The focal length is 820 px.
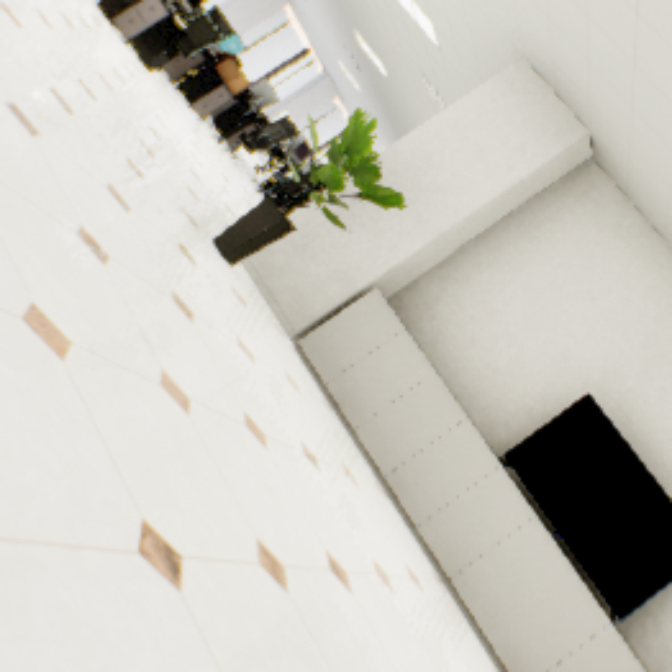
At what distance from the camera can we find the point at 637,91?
5.19 m

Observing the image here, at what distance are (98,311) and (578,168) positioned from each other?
5.03m

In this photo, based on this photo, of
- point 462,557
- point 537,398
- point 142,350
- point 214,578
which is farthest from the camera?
point 537,398

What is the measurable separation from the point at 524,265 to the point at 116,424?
192 inches

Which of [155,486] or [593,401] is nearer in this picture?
[155,486]

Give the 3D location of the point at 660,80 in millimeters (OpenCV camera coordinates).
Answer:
(2032, -1601, 4778)

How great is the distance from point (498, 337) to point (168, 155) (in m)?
3.20

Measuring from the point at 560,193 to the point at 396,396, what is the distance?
2.34 m

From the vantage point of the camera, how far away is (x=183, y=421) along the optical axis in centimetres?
310

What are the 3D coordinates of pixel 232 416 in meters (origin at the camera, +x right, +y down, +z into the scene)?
(-0.40, 0.34, 3.72)

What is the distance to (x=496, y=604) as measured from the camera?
221 inches

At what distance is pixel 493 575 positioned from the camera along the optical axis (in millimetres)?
5667

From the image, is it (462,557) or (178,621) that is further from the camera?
(462,557)

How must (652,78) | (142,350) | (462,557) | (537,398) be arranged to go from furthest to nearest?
(537,398)
(462,557)
(652,78)
(142,350)

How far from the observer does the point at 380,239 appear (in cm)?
684

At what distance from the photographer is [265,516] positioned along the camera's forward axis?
3.22m

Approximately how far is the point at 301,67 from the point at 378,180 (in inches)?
722

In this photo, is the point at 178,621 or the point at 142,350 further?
the point at 142,350

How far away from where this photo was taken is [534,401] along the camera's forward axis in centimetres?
644

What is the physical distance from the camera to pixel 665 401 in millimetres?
6108

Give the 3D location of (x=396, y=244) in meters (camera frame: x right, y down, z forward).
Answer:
(0.54, -0.76, 6.79)

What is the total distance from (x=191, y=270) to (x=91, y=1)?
20.8 ft

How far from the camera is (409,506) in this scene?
19.7 feet
